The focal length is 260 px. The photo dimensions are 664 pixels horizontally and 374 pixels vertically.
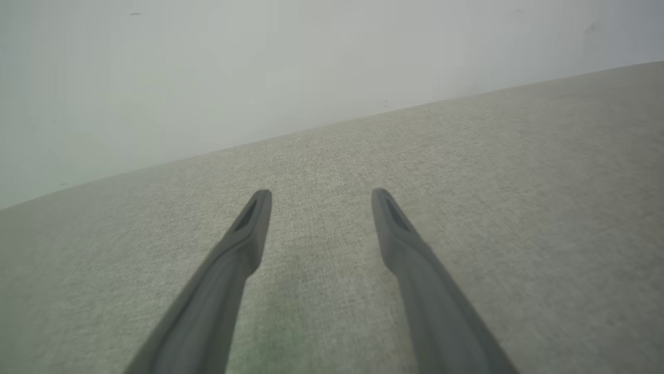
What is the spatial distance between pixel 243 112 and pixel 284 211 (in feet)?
1.104

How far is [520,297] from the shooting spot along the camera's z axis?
0.102 m

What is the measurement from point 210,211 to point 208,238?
3.2 cm

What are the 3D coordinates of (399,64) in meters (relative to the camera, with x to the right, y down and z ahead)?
(0.124, -0.213, 0.466)

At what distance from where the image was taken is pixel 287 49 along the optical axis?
415 mm

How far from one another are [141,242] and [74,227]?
98 mm

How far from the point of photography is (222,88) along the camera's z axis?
425 mm

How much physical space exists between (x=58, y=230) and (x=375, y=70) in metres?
0.476

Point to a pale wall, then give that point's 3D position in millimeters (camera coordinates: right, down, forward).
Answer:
[208, 78], at (-206, -166, 413)

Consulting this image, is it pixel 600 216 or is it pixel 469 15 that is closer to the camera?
pixel 600 216

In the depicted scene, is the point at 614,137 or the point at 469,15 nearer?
the point at 614,137

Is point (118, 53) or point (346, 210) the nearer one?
point (346, 210)

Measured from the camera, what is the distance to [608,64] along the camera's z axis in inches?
22.13

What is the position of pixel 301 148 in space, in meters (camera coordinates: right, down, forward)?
(-0.032, -0.031, 0.259)

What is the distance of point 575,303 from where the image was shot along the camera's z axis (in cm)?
9.6

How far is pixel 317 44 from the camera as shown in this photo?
421mm

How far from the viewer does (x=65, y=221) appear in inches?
8.62

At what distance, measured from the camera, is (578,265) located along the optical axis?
108 millimetres
